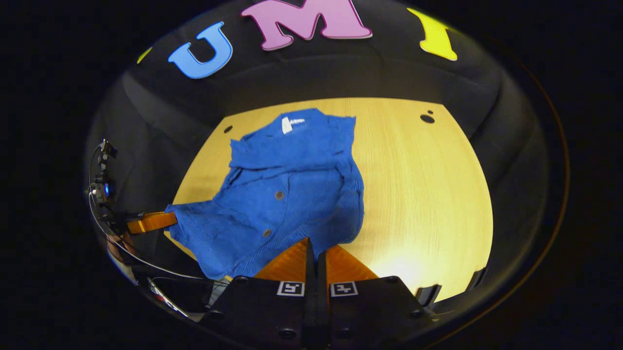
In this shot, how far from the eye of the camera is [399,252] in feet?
0.773

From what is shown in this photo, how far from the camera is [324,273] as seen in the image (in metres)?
0.082

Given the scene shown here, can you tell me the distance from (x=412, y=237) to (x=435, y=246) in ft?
0.212

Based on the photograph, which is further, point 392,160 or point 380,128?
point 380,128

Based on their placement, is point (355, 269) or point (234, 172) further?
point (234, 172)

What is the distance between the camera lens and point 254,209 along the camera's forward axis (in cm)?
35.6

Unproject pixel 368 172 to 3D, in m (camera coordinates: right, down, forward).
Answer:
(0.134, -0.018, 0.353)

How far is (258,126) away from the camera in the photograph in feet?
1.980

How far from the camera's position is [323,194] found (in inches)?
13.21

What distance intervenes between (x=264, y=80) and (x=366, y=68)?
0.400 m

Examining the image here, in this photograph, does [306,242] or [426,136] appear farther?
[426,136]

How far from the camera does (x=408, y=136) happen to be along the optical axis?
0.384 m

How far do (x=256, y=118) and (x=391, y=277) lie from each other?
0.772m

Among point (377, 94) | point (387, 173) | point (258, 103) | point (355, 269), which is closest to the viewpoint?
point (355, 269)

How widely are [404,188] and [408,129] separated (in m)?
0.243

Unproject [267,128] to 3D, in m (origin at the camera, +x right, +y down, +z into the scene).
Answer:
(-0.176, -0.224, 0.565)

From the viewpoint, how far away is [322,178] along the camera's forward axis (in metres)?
0.362

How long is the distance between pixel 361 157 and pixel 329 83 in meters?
0.376

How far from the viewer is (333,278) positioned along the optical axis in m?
0.075

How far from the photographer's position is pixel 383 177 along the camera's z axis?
0.336m

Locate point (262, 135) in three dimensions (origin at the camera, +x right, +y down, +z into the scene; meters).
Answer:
(-0.192, -0.189, 0.552)

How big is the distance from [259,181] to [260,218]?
0.121 m

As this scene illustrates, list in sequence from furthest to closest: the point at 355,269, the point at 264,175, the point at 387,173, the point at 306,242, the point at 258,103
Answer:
1. the point at 258,103
2. the point at 264,175
3. the point at 387,173
4. the point at 306,242
5. the point at 355,269
